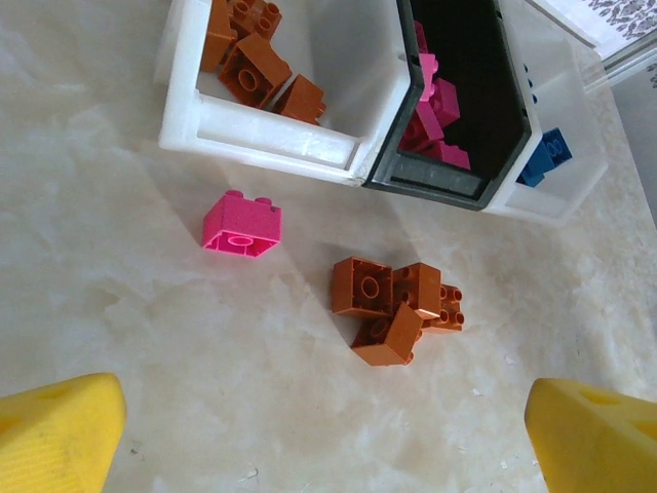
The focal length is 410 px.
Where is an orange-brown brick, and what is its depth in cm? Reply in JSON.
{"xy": [384, 343], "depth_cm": 22.5}
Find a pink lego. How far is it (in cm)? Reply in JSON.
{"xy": [242, 226], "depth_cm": 19.5}
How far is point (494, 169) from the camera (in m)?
0.301
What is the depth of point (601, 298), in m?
0.447
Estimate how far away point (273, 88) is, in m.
0.231
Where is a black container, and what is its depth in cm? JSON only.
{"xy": [464, 30], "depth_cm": 33.0}
